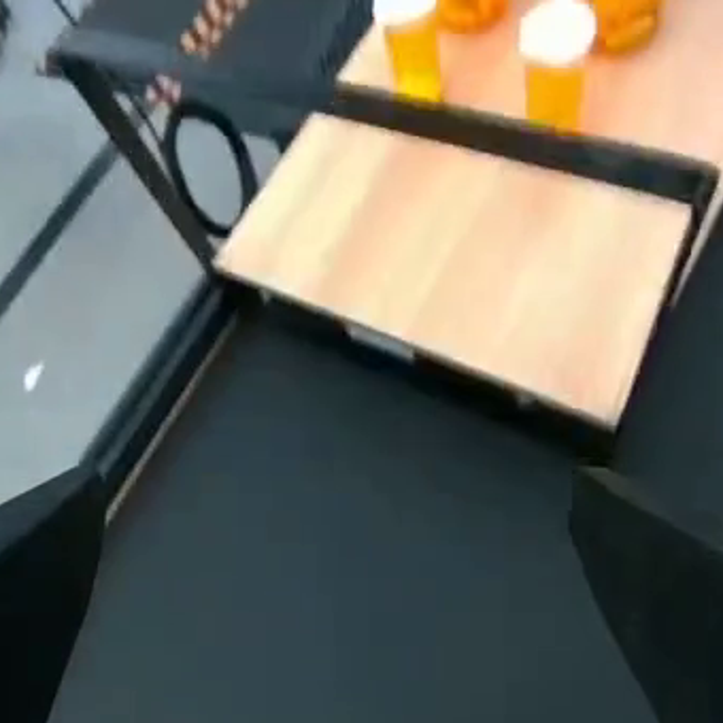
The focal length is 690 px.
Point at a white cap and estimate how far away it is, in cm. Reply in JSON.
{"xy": [556, 39], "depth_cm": 25.7}
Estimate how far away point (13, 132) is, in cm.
194.0
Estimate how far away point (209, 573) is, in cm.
32.5
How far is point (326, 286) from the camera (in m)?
0.315
